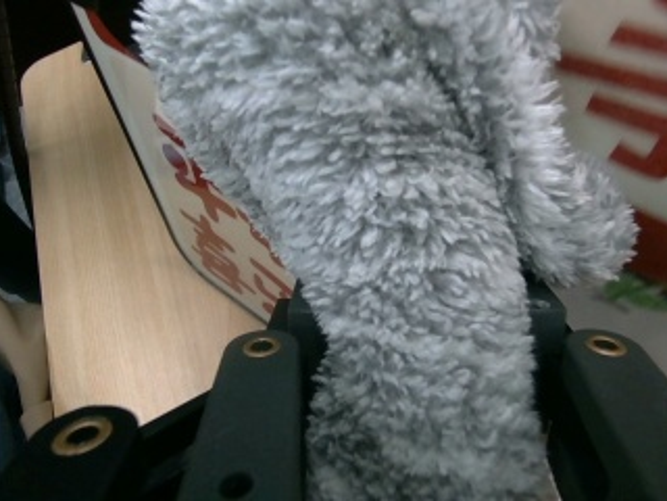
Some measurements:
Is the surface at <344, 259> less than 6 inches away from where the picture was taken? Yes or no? Yes
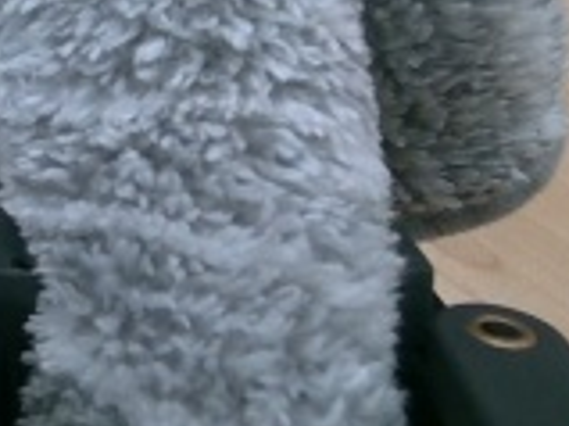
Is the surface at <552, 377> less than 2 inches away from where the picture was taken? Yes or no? No
